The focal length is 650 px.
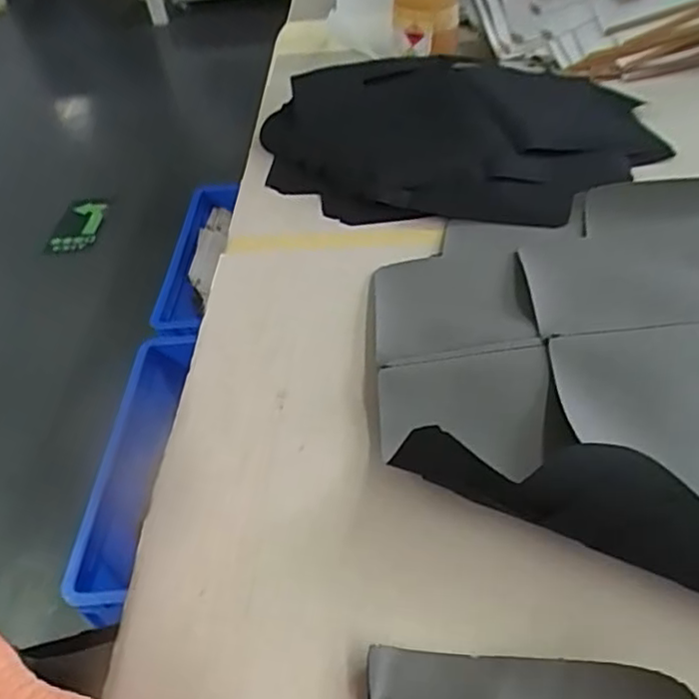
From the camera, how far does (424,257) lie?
430 millimetres

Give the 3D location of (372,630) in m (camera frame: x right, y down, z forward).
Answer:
(0.009, 0.111, 0.257)

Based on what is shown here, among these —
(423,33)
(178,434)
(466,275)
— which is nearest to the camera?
(178,434)

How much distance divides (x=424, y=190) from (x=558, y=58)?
0.306 metres

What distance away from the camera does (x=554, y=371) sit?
0.329 meters

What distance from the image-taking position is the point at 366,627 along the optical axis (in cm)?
25.8

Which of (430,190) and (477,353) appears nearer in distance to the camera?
(477,353)

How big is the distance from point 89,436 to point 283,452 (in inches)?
79.01

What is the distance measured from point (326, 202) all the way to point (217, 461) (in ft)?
0.779

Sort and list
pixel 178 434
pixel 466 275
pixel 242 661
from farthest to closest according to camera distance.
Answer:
pixel 466 275, pixel 178 434, pixel 242 661

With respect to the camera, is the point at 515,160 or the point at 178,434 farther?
the point at 515,160

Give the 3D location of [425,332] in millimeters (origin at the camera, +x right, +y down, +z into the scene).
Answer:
(42, -10, 360)

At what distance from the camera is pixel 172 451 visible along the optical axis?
329 millimetres

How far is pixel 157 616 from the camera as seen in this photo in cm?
26.7

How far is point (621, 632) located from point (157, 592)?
186 millimetres

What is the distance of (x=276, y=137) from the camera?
0.529 metres

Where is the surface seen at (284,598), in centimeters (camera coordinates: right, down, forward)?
(-2.7, 10.4, 27.0)

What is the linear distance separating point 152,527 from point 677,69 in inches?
23.84

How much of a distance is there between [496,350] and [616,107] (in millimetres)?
321

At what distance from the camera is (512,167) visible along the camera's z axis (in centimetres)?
46.8

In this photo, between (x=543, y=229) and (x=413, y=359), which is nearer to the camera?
(x=413, y=359)

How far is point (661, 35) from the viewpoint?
23.56 inches

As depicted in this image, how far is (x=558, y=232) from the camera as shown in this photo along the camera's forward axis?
16.75 inches
